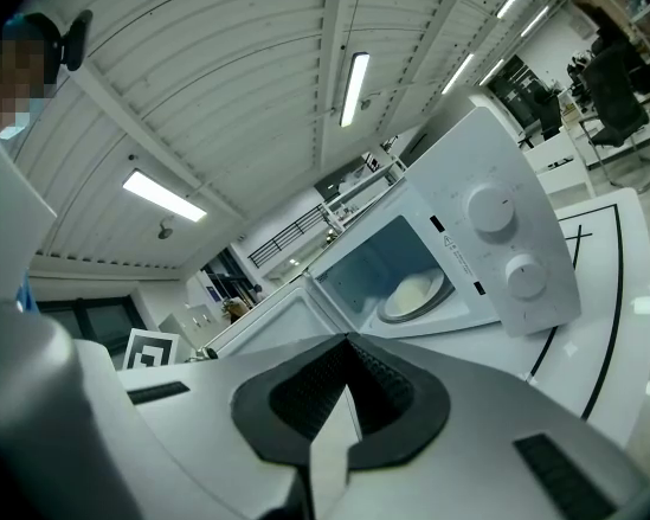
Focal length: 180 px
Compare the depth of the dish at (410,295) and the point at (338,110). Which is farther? the point at (338,110)
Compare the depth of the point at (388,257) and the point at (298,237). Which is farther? the point at (298,237)
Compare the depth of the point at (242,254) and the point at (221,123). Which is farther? the point at (242,254)
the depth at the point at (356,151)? 3.28 meters
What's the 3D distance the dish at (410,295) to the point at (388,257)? 0.23 meters
